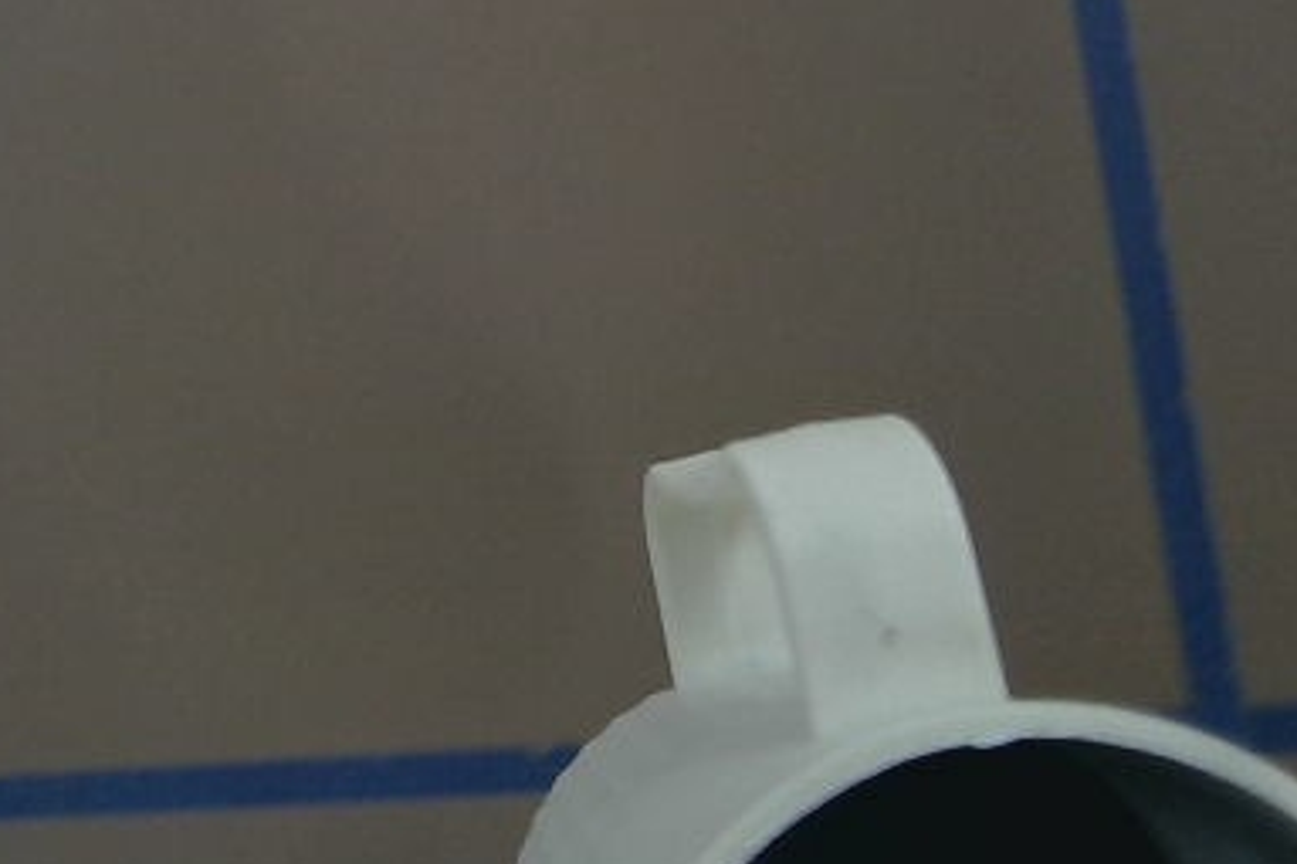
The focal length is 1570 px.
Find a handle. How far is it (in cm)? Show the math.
Location: (838, 496)
Edge pixels: (788, 432), (848, 728)
Span in the image = sqrt((848 - 788)^2 + (728 - 432)^2) = 302 px
True span ≈ 2.8 cm
Depth = focal length * true span / span in the image = 1570 * 2.8 / 302 = 14.6 cm
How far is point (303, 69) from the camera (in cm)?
36.2
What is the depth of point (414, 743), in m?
0.338
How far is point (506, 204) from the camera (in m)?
0.350
